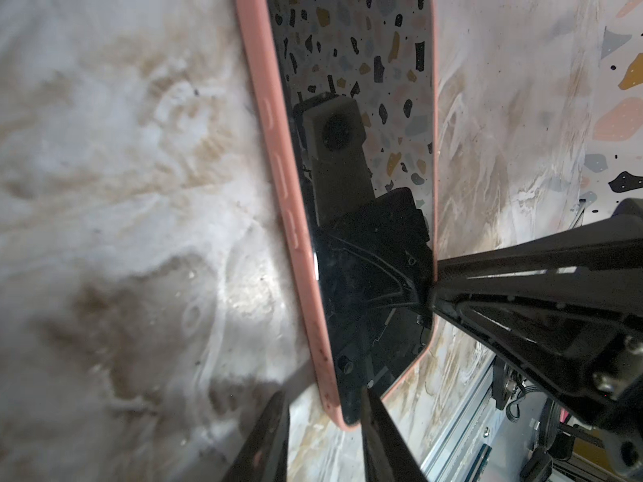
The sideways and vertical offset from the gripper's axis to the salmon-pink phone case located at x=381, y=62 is 0.020 metres to the right and 0.100 metres up.
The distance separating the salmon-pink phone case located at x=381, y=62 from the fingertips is 0.112 metres.
